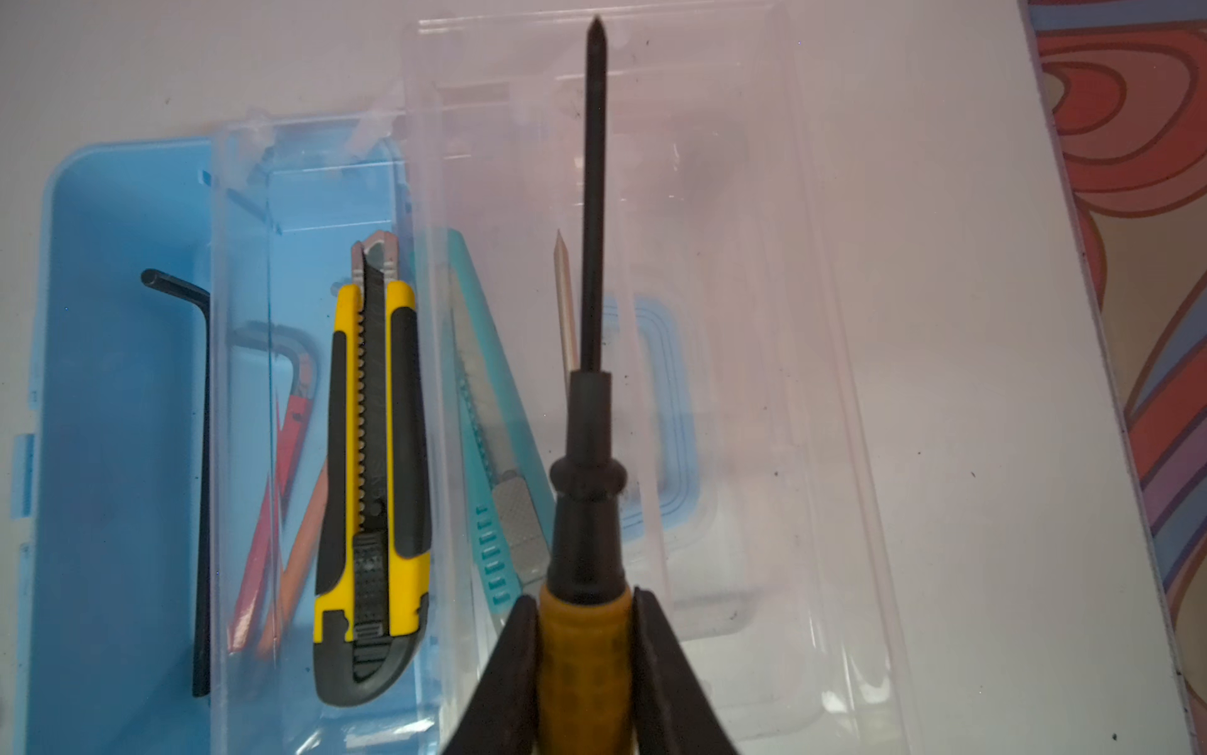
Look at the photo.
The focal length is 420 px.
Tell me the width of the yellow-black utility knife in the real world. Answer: About 36 mm
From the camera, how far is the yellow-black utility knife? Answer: About 151 mm
